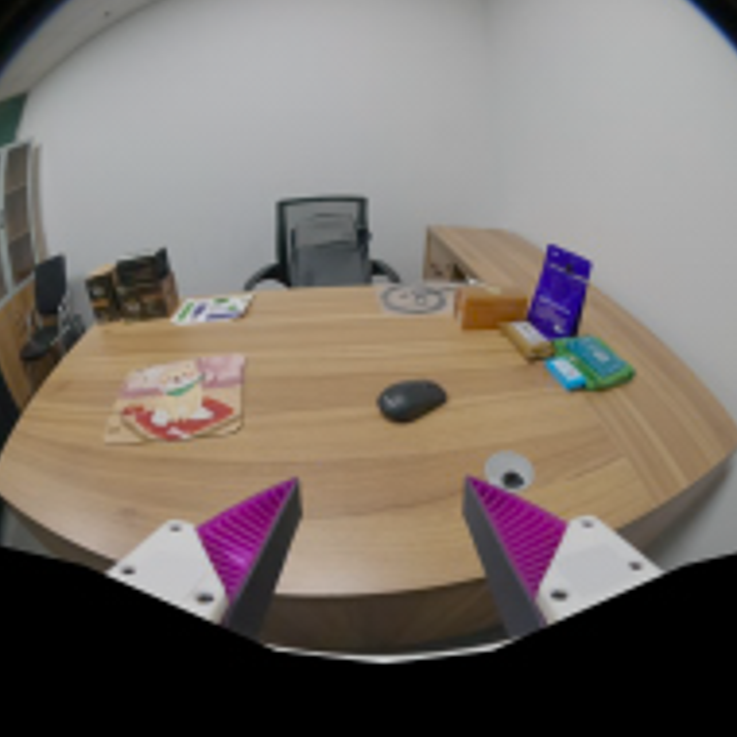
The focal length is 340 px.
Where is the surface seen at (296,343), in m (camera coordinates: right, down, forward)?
(-0.140, -0.048, 0.651)

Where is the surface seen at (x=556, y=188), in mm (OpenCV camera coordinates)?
(778, -748, 1105)

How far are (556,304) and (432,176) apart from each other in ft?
4.607

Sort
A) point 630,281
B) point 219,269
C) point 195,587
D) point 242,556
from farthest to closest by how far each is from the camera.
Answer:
1. point 219,269
2. point 630,281
3. point 242,556
4. point 195,587

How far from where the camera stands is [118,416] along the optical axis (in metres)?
0.455

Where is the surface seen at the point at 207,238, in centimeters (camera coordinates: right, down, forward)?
(-97.1, -76.2, 175.8)

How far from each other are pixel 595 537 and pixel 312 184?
1941mm

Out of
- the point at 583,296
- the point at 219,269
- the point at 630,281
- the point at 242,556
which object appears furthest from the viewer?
the point at 219,269

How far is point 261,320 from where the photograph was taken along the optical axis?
0.729 metres

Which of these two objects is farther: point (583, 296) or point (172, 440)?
point (583, 296)

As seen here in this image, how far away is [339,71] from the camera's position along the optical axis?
1265 mm

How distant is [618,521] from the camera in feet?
1.008

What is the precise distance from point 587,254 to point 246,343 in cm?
116.6

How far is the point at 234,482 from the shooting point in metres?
0.385

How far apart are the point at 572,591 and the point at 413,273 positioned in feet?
6.796

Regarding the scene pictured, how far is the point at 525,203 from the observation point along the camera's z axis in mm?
1375

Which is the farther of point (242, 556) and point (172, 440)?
point (172, 440)

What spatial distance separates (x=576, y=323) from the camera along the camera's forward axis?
62.8 centimetres

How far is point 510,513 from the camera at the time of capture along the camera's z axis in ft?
0.388

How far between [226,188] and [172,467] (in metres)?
1.753

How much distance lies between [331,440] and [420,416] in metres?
0.133

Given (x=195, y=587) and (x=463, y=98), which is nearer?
(x=195, y=587)

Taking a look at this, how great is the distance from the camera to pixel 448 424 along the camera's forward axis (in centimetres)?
47.4
